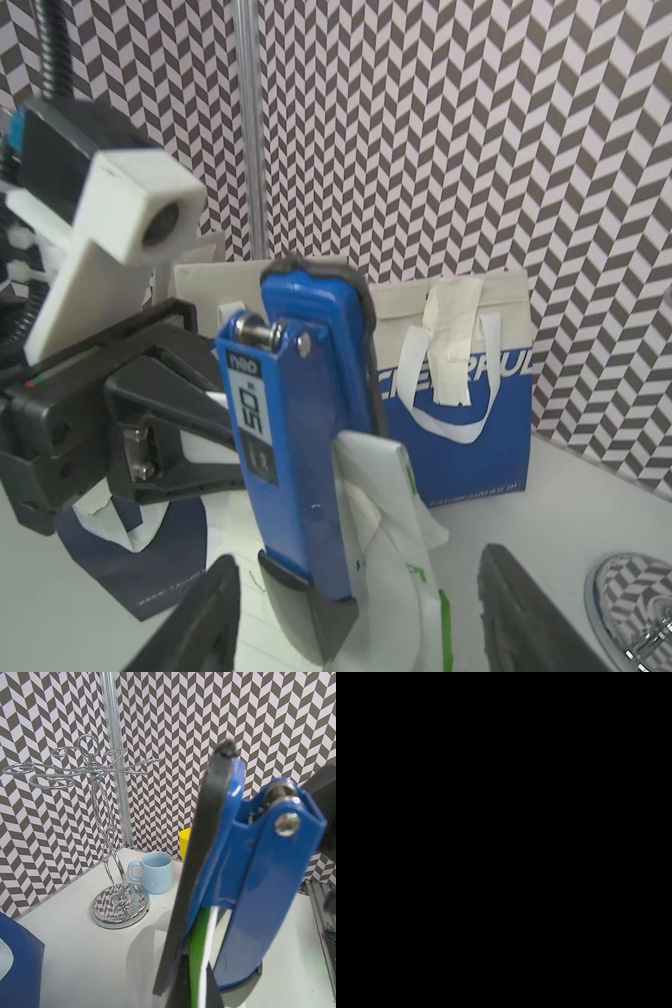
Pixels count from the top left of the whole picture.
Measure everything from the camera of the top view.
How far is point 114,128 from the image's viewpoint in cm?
12.8

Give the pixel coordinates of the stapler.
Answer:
(295, 445)

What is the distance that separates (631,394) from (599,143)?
11.95 inches

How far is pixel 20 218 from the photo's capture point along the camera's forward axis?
0.138m

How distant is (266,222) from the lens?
84.8 cm

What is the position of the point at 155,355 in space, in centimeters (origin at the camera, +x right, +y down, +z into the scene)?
(-8.0, 0.9, 16.7)

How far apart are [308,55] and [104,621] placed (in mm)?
779

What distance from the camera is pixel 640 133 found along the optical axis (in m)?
0.433

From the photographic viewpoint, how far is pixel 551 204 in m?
0.505

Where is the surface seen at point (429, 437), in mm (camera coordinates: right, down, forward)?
(110, 111, 442)

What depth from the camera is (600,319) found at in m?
0.513

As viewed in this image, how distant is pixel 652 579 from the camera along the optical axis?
16.28 inches

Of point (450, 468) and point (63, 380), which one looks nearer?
point (63, 380)

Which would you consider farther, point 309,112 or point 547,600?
point 309,112

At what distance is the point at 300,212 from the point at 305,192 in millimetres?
40

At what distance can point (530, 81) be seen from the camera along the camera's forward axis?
1.564 feet

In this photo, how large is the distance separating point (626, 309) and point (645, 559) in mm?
275

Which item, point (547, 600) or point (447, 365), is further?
point (447, 365)
